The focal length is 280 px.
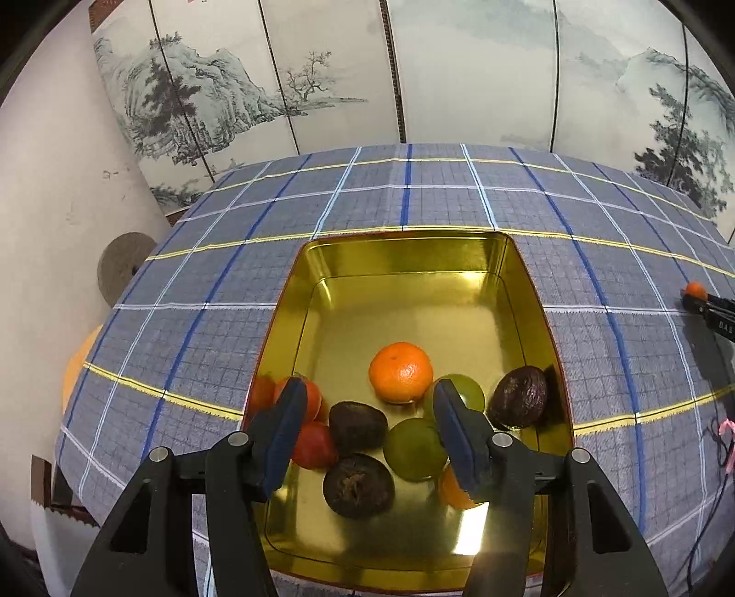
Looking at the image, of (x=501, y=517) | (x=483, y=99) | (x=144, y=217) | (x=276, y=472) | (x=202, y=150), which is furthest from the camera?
(x=144, y=217)

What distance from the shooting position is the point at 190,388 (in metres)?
0.21

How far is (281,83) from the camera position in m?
0.78

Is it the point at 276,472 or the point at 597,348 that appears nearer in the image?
the point at 276,472

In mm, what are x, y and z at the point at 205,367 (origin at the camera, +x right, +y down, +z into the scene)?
(-150, 52, 225)

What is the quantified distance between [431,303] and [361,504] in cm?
16.4

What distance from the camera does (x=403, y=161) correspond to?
1.416 ft

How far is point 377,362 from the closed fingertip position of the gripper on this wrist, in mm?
44

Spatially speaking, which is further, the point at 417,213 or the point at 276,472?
the point at 417,213

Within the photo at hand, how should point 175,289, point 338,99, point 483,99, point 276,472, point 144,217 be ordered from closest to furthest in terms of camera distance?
point 276,472
point 175,289
point 483,99
point 338,99
point 144,217

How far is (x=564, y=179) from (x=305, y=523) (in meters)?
0.56

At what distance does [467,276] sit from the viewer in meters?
0.24

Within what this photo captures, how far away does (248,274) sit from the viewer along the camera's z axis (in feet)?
0.97

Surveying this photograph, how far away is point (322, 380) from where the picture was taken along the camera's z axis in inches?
7.97

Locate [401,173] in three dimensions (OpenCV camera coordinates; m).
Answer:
(0.051, -0.214, 0.401)

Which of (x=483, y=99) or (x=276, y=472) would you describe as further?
(x=483, y=99)

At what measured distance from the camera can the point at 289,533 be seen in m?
0.13

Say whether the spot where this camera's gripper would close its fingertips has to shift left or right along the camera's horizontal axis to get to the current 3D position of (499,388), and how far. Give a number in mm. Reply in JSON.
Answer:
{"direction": "right", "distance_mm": 84}

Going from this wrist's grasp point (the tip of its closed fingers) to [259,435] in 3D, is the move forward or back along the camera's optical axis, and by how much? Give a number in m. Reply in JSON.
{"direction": "back", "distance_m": 0.054}

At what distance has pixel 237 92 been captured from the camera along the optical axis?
2.595ft

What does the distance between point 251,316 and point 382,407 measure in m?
0.15

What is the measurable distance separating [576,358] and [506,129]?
0.81 m

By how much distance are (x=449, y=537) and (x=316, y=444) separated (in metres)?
0.10

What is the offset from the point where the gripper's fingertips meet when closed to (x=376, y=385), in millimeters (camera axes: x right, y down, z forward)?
(5, 11, 40)

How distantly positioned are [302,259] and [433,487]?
0.19 m

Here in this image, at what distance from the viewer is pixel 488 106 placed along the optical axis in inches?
24.27

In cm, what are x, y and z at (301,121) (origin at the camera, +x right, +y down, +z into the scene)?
(-25.8, -72.9, 88.2)
